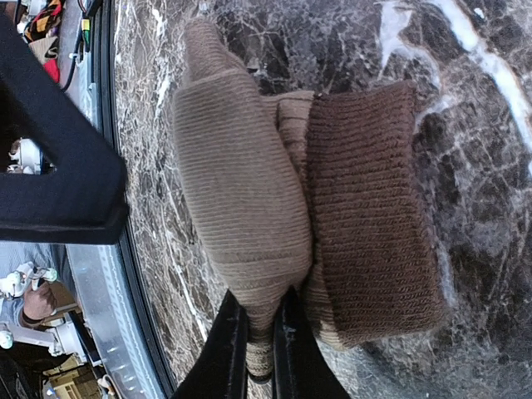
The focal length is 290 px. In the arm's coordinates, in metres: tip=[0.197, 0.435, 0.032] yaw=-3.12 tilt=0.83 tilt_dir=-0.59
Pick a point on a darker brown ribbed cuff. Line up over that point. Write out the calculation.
Darker brown ribbed cuff: at (379, 269)
Spot straight below the gripper: (301, 279)
Gap right in the picture ≈ 0.031 m
Gap up in the picture ≈ 0.015 m
Picture right, in the arm's axes = (cos(yaw), sin(yaw)) = (cos(-3.12), sin(-3.12)) = (-1.000, -0.022)
Picture up, in the arm's axes = (-sin(yaw), cos(yaw)) = (0.022, -1.000)
Move = gap right · picture right + gap up · picture up = 0.031 · (-1.000, -0.022) + 0.015 · (0.022, -1.000) = (-0.031, -0.016) m
New position = tip + move = (0.197, 0.435) + (-0.031, -0.016) = (0.166, 0.419) m
Length of the move = √((-0.031)² + (-0.016)²) = 0.035 m
Lined up to begin with (within 0.02 m)? 0.035 ≥ 0.02, so no
